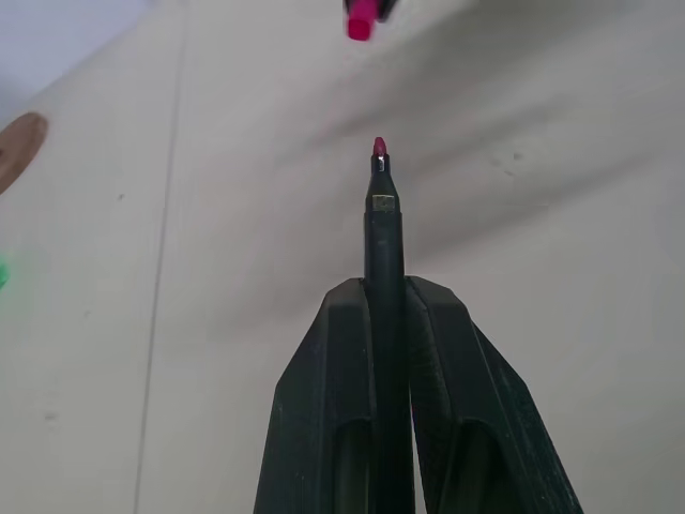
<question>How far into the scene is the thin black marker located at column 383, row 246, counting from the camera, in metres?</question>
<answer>Around 0.10 m.</answer>
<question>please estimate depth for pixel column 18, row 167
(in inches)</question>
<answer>19 in or so.</answer>
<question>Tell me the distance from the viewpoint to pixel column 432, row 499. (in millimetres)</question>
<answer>The camera is 67 mm from pixel column 432, row 499.</answer>
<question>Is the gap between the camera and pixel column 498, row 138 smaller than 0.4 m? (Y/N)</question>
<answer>Y.</answer>
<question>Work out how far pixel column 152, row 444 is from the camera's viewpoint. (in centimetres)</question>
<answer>Depth: 22 cm.</answer>
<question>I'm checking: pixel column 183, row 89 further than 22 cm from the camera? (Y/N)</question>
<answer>Y.</answer>
